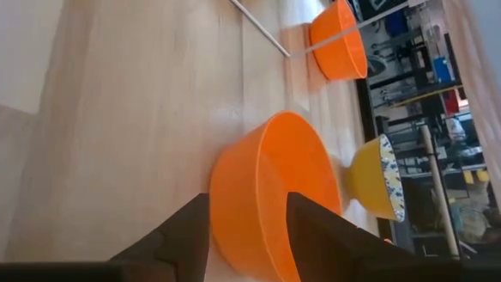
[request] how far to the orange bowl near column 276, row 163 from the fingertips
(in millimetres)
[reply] 127 millimeters
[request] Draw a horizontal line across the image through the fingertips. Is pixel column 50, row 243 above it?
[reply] no
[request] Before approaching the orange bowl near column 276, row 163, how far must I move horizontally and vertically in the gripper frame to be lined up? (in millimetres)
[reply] 33 millimeters to the right, 31 millimeters down
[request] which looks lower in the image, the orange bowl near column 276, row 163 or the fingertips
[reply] the fingertips
